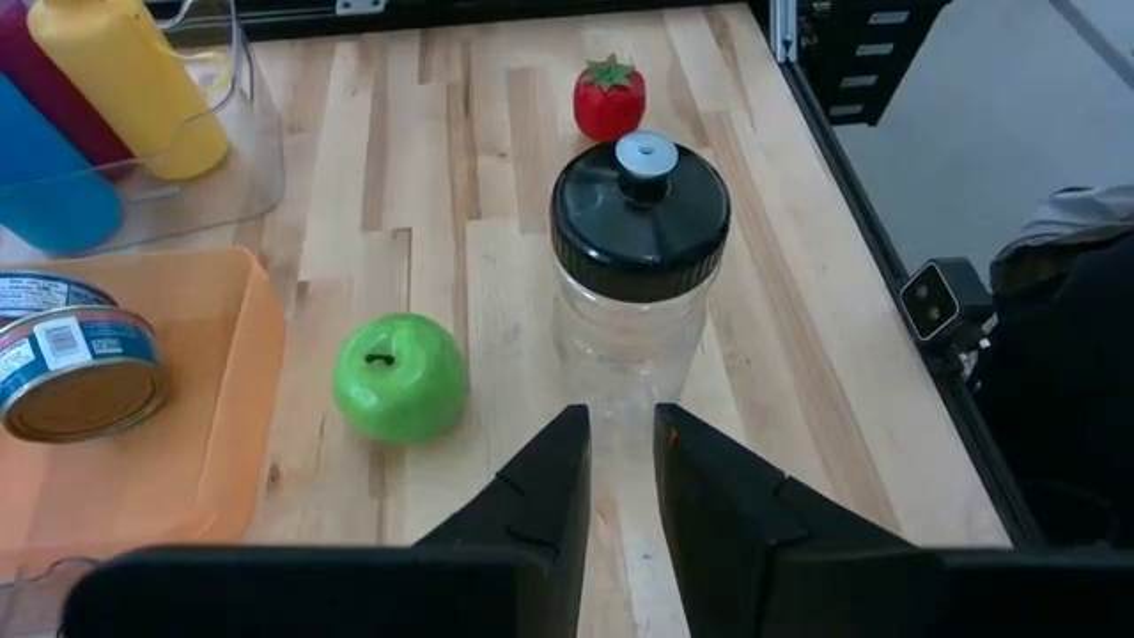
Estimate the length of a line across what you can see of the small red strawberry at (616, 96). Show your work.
True span ≈ 6.3 cm
Edge pixels: (572, 102), (646, 93)
Apparent span = sqrt((646 - 572)^2 + (102 - 93)^2) = 75 px
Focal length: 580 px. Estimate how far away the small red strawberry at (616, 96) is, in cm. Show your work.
Depth = focal length * true span / apparent span = 580 * 6.3 / 75 = 48.7 cm
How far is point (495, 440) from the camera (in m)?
0.376
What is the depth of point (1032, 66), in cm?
194.0
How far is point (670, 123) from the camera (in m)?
0.533
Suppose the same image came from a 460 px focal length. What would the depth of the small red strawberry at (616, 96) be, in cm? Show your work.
Depth = focal length * true span / apparent span = 460 * 6.3 / 75 = 38.6 cm
